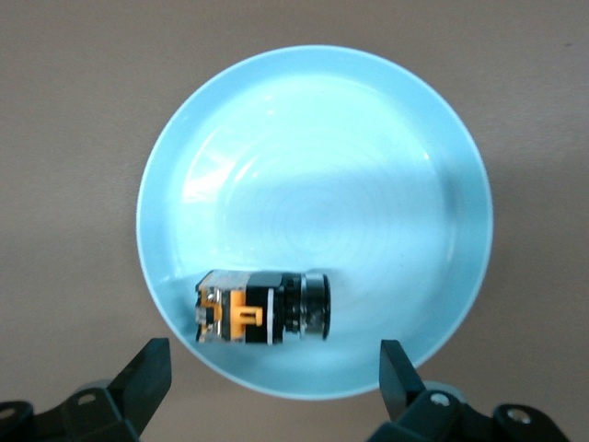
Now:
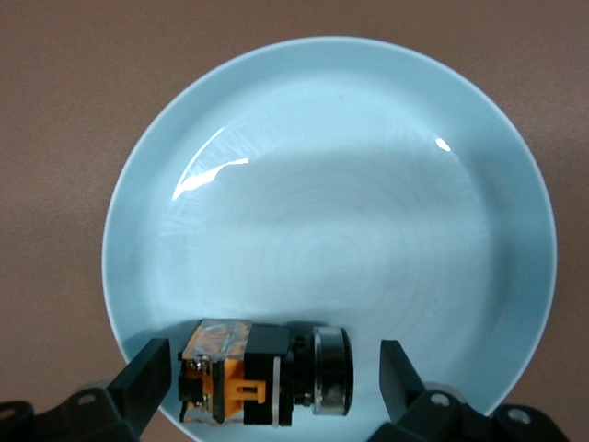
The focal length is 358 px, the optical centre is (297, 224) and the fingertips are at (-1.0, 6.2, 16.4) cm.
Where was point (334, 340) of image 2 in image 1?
[317, 282]
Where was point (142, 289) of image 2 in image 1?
[166, 245]
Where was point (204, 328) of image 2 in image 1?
[215, 274]
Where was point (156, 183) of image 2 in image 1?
[178, 160]
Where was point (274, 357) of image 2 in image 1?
[269, 288]
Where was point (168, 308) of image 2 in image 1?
[187, 261]
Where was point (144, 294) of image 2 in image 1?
[168, 249]
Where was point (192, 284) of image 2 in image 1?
[205, 242]
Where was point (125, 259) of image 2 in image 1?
[154, 218]
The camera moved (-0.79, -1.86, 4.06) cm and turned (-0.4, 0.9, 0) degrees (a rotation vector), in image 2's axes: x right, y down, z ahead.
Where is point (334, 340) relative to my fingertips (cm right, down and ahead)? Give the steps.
Same point in image 1: (317, 282)
Lens distortion: small
Without the rotation = (317, 282) rotated by (0.4, -0.9, 0) degrees = (311, 279)
Disparity in y = 279 - 340 = -61 px
Pixels from centre = 279 - 224 = 55 px
Depth = (focal length × move down - pixels from centre × move ahead) / disparity = (358 × (-1.86) - 55 × 4.06) / (-61) = (-665.88 - 223.3) / (-61) = -889.18 / (-61) = 14.6 cm
Right of the camera = (x - centre x) × depth / focal length = (334 - 297) × 14.6 / 358 = 1.5 cm
Down from the camera = (y - centre y) × depth / focal length = (340 - 224) × 14.6 / 358 = 4.7 cm
From the fingertips = (right, down, depth) - fingertips = (1.5, 4.7, 14.6) - (-1.0, 6.2, 16.4) = (2.5, -1.5, -1.8) cm
Between the fingers? maybe
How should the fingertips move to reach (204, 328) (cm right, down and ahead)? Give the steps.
Same point in image 1: (215, 274)
Lens distortion: small
Without the rotation = (215, 274) rotated by (0.4, -0.9, 0) degrees = (209, 272)
Disparity in y = 272 - 328 = -56 px
Pixels from centre = 272 - 224 = 48 px
Depth = (focal length × move down - pixels from centre × move ahead) / disparity = (358 × (-1.86) - 48 × 4.06) / (-56) = (-665.88 - 194.88) / (-56) = -860.76 / (-56) = 15.4 cm
Right of the camera = (x - centre x) × depth / focal length = (204 - 297) × 15.4 / 358 = -4.0 cm
Down from the camera = (y - centre y) × depth / focal length = (328 - 224) × 15.4 / 358 = 4.5 cm
From the fingertips = (right, down, depth) - fingertips = (-4.0, 4.5, 15.4) - (-1.0, 6.2, 16.4) = (-3.0, -1.7, -1.0) cm
Between the fingers? no
